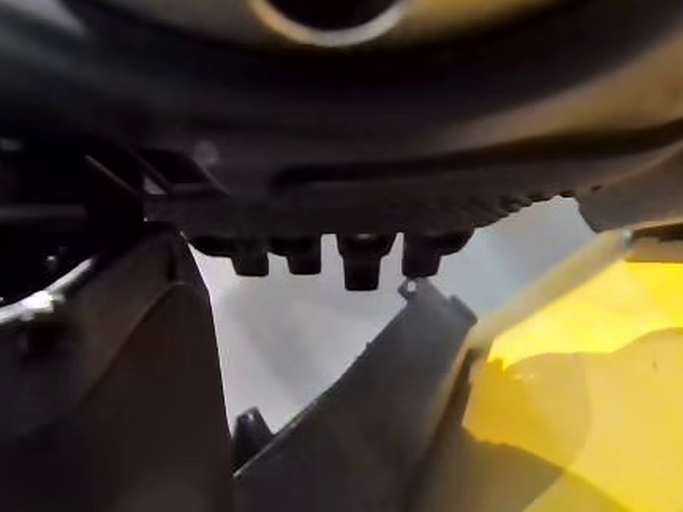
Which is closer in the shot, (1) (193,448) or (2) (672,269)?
(1) (193,448)

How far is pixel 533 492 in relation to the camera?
0.379ft

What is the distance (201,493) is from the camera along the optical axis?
0.054 m

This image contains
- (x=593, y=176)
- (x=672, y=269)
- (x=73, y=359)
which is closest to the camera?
(x=73, y=359)

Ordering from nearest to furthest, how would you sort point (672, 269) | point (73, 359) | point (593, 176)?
1. point (73, 359)
2. point (593, 176)
3. point (672, 269)

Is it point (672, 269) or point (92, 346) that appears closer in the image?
point (92, 346)

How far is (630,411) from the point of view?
4.77 inches

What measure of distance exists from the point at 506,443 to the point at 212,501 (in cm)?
9.4

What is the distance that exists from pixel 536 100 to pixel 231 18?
3.1cm

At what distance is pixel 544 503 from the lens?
0.112m

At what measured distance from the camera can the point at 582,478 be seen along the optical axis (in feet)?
0.373

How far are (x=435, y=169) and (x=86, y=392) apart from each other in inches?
1.79

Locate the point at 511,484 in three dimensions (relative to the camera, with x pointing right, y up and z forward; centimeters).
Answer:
(4.2, -5.7, 11.8)

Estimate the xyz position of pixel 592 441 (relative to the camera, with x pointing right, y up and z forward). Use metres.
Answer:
(0.061, -0.046, 0.120)

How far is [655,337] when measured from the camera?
130 millimetres

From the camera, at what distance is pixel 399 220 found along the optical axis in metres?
0.073

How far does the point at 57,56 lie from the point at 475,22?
0.125ft

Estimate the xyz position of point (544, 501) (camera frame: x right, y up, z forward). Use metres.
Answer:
(0.048, -0.058, 0.113)

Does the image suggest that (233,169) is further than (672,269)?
No

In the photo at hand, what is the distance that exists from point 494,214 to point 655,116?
0.022 meters

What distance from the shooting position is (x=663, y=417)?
0.382 ft

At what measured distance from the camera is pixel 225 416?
6.0 centimetres
